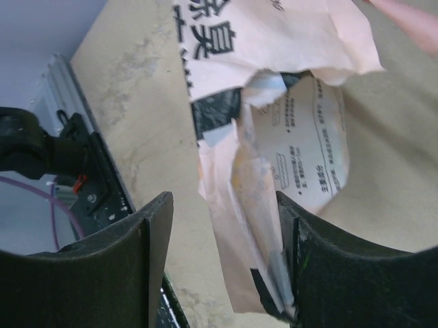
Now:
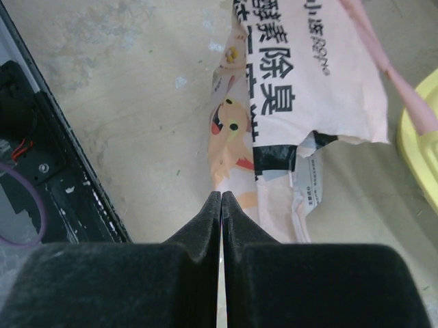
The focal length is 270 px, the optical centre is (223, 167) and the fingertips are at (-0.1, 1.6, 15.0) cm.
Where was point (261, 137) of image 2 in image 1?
[196, 88]
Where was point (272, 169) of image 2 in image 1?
[214, 127]
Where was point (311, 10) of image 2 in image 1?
out of view
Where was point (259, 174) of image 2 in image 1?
[199, 139]
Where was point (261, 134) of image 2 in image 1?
[196, 84]
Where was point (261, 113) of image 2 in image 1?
[194, 58]
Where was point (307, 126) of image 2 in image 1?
[256, 63]
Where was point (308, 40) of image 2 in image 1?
out of view
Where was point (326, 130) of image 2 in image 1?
[284, 67]
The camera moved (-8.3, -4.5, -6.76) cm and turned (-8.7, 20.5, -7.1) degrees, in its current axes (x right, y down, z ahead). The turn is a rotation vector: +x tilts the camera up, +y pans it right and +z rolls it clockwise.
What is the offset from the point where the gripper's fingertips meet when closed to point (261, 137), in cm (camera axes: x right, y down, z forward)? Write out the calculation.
Match in image 1: (196, 88)
Lens distortion: small
Without the rotation = (196, 88) rotated by (8.7, -20.5, 7.1) degrees = (100, 20)
Parallax in x = 100 − 261 = -161 px
Pixels from centre = 100 − 223 = -123 px
Depth = (focal length × move right − pixels from centre × move ahead) ÷ parallax = (270 × (-8.3) − (-123) × (-6.76)) ÷ (-161) = (-2241 − 831.48) ÷ (-161) = -3072.48 ÷ (-161) = 19.1 cm
Right of the camera = (x − centre x) × depth ÷ focal length = (261 − 223) × 19.1 ÷ 270 = 2.7 cm
Down from the camera = (y − centre y) × depth ÷ focal length = (137 − 167) × 19.1 ÷ 270 = -2.1 cm
From the fingertips = (right, down, depth) − fingertips = (2.7, -2.1, 19.1) − (-0.1, 1.6, 15.0) = (2.8, -3.7, 4.1) cm
Would closing now pinch that exact spot? no
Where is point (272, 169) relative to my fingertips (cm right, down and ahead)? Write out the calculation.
Match in image 1: (214, 127)
Lens distortion: small
Without the rotation = (214, 127) rotated by (8.7, -20.5, 7.1) degrees = (118, 71)
Parallax in x = 118 − 272 = -154 px
Pixels from centre = 118 − 223 = -105 px
Depth = (focal length × move right − pixels from centre × move ahead) ÷ parallax = (270 × (-8.3) − (-105) × (-6.76)) ÷ (-154) = (-2241 − 709.8) ÷ (-154) = -2950.8 ÷ (-154) = 19.2 cm
Right of the camera = (x − centre x) × depth ÷ focal length = (272 − 223) × 19.2 ÷ 270 = 3.5 cm
Down from the camera = (y − centre y) × depth ÷ focal length = (169 − 167) × 19.2 ÷ 270 = 0.1 cm
From the fingertips = (right, down, depth) − fingertips = (3.5, 0.1, 19.2) − (-0.1, 1.6, 15.0) = (3.6, -1.5, 4.2) cm
Would closing now pinch that exact spot? no
